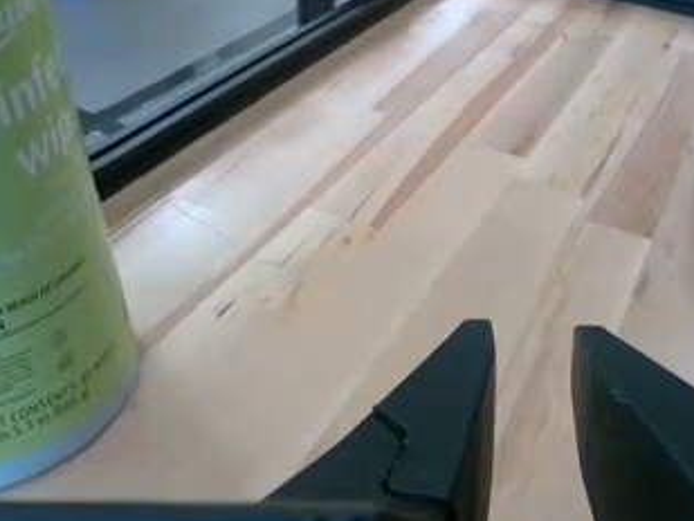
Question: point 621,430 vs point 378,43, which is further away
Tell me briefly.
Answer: Point 378,43 is deeper.

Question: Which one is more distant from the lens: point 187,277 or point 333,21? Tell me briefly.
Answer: Point 333,21, by depth.

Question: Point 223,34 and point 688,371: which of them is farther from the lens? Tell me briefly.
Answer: Point 223,34 is further.

